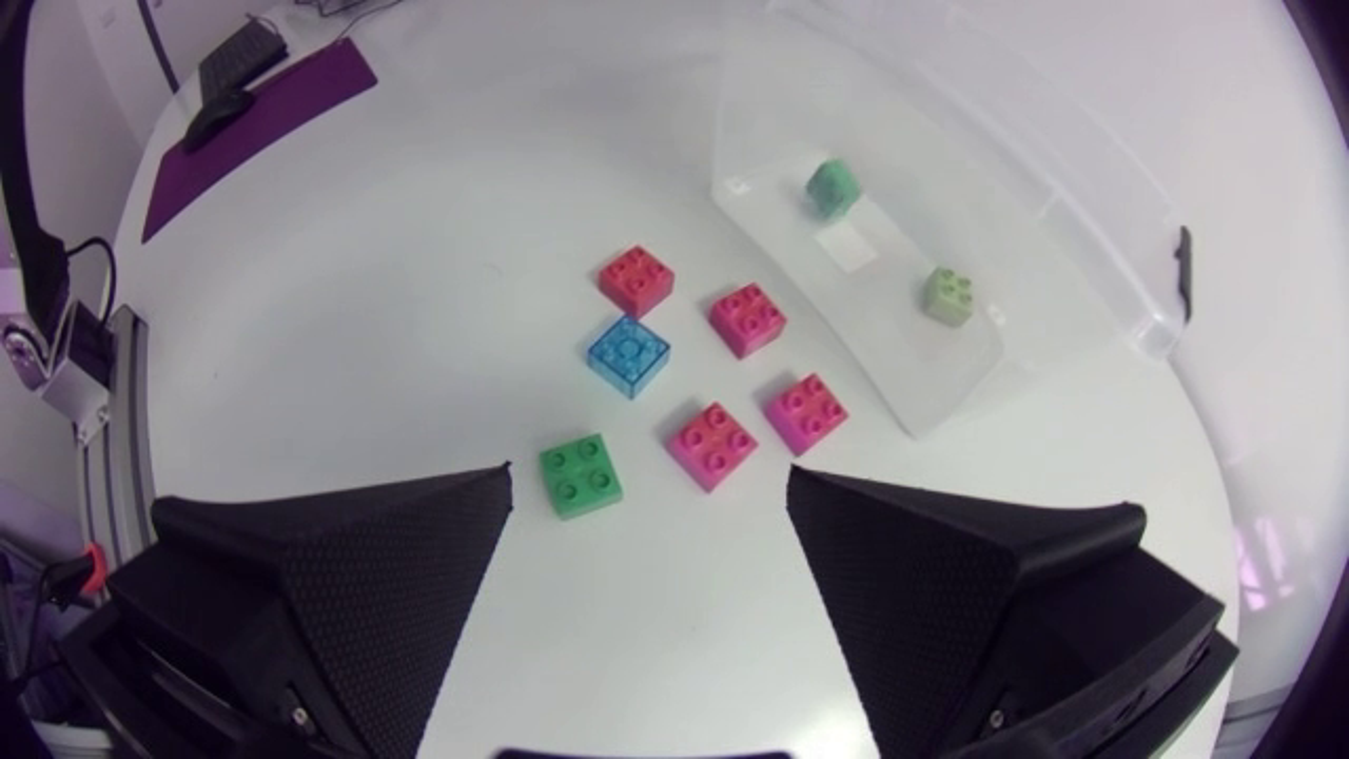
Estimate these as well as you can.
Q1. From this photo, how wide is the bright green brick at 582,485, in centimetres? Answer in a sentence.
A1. The width across the bright green brick at 582,485 works out to 3.3 centimetres.

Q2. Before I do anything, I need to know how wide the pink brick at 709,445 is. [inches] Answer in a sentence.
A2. Measured across, the pink brick at 709,445 comes to 1.3 inches.

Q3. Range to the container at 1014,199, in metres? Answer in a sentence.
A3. Measured from the camera, the container at 1014,199 is 0.123 metres away.

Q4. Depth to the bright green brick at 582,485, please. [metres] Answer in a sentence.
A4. The range from the camera to the bright green brick at 582,485 is 0.213 metres.

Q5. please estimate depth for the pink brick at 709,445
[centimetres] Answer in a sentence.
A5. From the lens, the pink brick at 709,445 is about 22.8 centimetres away.

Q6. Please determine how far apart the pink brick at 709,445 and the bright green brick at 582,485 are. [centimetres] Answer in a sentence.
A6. Measured point to point, the pink brick at 709,445 and the bright green brick at 582,485 are 6.3 centimetres apart.

